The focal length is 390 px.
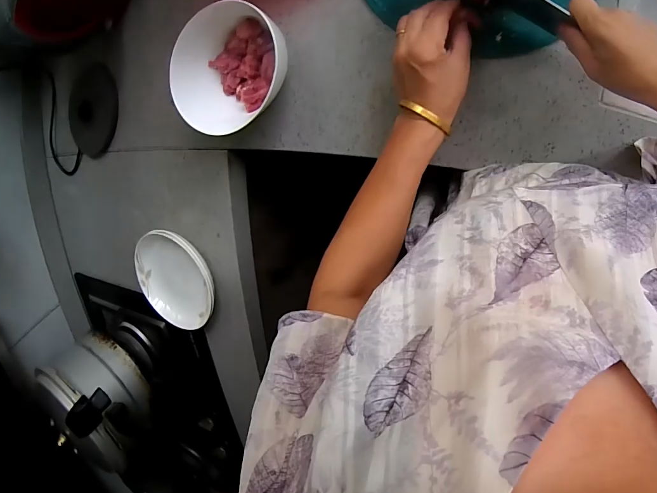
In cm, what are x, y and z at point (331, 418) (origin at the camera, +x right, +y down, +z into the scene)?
(-0.2, 8.2, 17.7)

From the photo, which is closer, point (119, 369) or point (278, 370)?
point (278, 370)

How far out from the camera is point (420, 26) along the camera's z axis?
303 mm

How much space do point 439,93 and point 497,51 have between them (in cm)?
10.2

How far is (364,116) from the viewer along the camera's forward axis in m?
0.436

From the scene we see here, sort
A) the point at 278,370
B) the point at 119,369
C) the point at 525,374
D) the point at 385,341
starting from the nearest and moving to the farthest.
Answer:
the point at 525,374 → the point at 385,341 → the point at 278,370 → the point at 119,369

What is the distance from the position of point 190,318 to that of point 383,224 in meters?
0.434

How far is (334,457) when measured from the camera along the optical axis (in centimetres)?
16.7

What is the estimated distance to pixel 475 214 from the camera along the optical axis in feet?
0.728

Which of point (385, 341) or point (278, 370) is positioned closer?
point (385, 341)

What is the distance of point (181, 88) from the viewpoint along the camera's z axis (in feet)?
1.408

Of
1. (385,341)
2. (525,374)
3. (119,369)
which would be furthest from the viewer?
(119,369)

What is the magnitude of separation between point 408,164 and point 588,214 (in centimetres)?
18.4

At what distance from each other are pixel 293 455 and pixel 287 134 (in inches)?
15.10

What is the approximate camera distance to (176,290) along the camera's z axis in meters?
0.651

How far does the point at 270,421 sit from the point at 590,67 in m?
0.344

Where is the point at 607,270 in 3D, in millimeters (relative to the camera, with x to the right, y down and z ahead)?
(131, 9, 151)

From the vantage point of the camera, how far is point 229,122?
1.470 feet

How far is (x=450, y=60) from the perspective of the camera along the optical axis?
313mm

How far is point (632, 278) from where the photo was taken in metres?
0.144

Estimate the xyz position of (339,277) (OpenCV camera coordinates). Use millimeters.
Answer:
(10, 29, 360)

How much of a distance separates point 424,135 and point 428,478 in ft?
0.932
